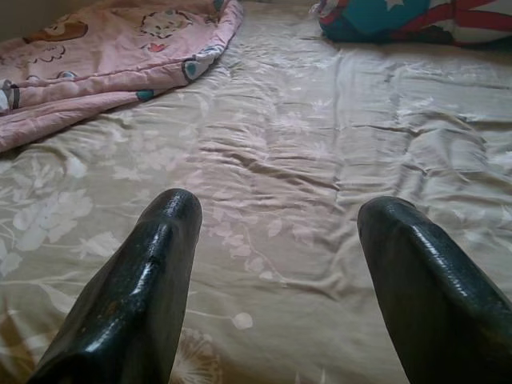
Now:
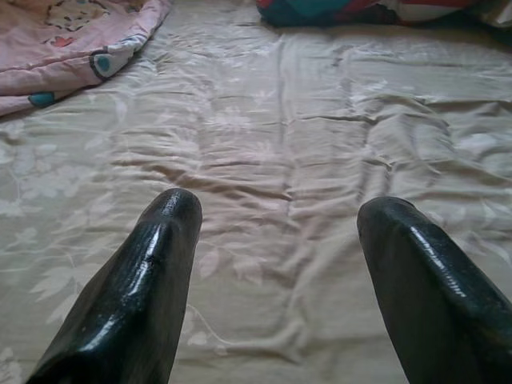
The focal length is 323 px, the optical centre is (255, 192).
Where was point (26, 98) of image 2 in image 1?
[135, 93]
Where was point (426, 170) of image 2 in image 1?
[457, 178]
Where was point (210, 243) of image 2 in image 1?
[276, 214]
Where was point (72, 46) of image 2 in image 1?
[164, 52]
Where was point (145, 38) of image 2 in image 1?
[223, 48]
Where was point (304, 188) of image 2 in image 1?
[350, 182]
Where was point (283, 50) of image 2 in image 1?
[340, 65]
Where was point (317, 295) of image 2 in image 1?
[354, 258]
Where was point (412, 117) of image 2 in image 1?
[452, 132]
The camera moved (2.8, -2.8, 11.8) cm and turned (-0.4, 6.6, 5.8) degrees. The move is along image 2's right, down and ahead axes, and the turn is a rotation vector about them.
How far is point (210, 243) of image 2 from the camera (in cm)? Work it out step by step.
In image 1: (276, 214)
Lens distortion: small
Corrected for the turn = (276, 214) rotated by (0.4, -6.6, -5.8) degrees = (241, 211)
Shift in y = 211 - 243 = -32 px
Pixels from centre = 211 - 192 = 19 px
Depth = (focal length * move down - pixels from centre * move ahead) / shift = (323 * (-2.8) - 19 * 11.8) / (-32) = (-904.4 - 224.2) / (-32) = -1128.6 / (-32) = 35.3 cm
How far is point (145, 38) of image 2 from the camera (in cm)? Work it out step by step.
In image 1: (223, 48)
Lens distortion: small
Corrected for the turn = (223, 48) rotated by (0.4, -6.6, -5.8) degrees = (170, 48)
Shift in x = 170 - 145 = 25 px
Pixels from centre = 170 - 255 = -85 px
Depth = (focal length * move right - pixels from centre * move ahead) / shift = (323 * 2.8 - (-85) * 11.8) / 25 = (904.4 - (-1003)) / 25 = 1907.4 / 25 = 76.3 cm
